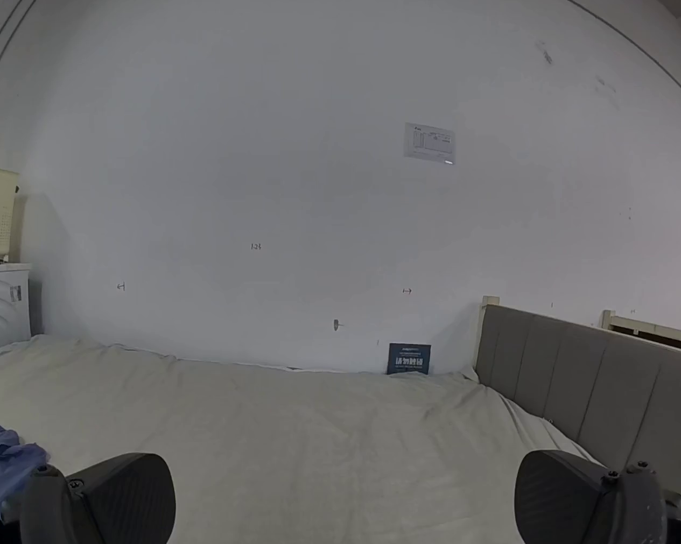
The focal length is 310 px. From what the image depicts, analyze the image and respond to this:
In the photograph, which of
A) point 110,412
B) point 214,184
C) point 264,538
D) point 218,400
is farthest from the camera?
point 214,184

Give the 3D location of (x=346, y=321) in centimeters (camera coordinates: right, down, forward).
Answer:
(2.3, 19.3, 118.8)

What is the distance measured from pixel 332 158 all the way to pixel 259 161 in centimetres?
29.6

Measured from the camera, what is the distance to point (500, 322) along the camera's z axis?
0.970 meters

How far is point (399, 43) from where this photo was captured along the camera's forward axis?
3.915ft

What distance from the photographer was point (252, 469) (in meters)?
0.469

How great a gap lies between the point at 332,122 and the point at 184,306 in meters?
0.979

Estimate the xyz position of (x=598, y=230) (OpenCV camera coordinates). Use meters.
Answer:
(1.360, -0.262, 1.233)

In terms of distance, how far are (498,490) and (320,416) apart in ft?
1.514

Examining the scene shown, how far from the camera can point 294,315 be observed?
3.871 feet

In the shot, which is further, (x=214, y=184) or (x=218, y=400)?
(x=214, y=184)

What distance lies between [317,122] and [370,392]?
1.059 meters

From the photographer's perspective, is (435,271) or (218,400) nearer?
(218,400)

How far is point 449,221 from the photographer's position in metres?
1.206

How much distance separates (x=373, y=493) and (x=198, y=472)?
31.7 cm

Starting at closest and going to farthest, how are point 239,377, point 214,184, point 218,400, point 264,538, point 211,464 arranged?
point 264,538
point 211,464
point 218,400
point 239,377
point 214,184

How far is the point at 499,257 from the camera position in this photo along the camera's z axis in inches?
47.73

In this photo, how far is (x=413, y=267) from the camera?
3.935 ft

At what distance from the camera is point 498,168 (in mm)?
1215

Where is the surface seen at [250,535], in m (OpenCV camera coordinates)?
(-0.134, 0.370, 0.312)

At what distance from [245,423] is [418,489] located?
1.385ft

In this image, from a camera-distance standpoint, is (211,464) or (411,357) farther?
(411,357)

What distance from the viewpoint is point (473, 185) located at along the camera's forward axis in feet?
3.970
